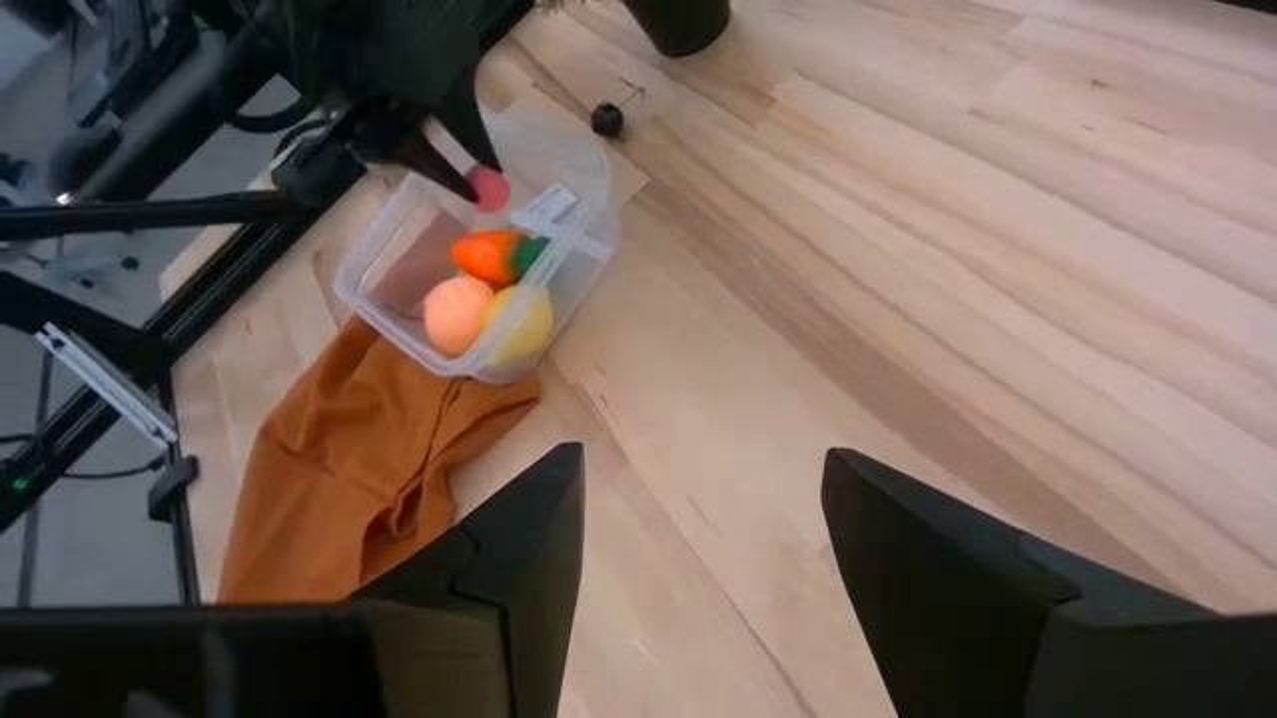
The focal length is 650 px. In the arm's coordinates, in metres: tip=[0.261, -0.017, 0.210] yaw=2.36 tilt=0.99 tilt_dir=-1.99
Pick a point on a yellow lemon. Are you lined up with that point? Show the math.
Yellow lemon: pixel (529, 336)
Where the gripper would land if lowered vertically: (906, 641)
Gap right in the image ≈ -0.180 m
Gap up in the image ≈ 0.185 m
Image right, in the arm's axes = (cos(yaw), sin(yaw)) = (cos(2.36), sin(2.36)) = (-0.710, 0.704)
Image up, in the arm's axes = (-sin(yaw), cos(yaw)) = (-0.704, -0.710)
Move = gap right × image right + gap up × image up = -0.180 × (-0.710, 0.704) + 0.185 × (-0.704, -0.710) = (-0.002, -0.258) m
Goal = tip + move = (0.261, -0.017) + (-0.002, -0.258) = (0.259, -0.275) m
Distance to move = √((-0.002)² + (-0.258)²) = 0.258 m
Lined up (within 0.02 m)? 0.258 ≥ 0.02, so no
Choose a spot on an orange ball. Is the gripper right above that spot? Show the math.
Orange ball: pixel (453, 306)
Where the gripper would land if lowered vertically: (906, 641)
Gap right in the image ≈ -0.229 m
Gap up in the image ≈ 0.212 m
Image right, in the arm's axes = (cos(yaw), sin(yaw)) = (cos(2.36), sin(2.36)) = (-0.710, 0.704)
Image up, in the arm's axes = (-sin(yaw), cos(yaw)) = (-0.704, -0.710)
Move = gap right × image right + gap up × image up = -0.229 × (-0.710, 0.704) + 0.212 × (-0.704, -0.710) = (0.013, -0.312) m
Goal = tip + move = (0.261, -0.017) + (0.013, -0.312) = (0.274, -0.329) m
Distance to move = √(0.013² + (-0.312)²) = 0.312 m
Lined up (within 0.02 m)? 0.312 ≥ 0.02, so no
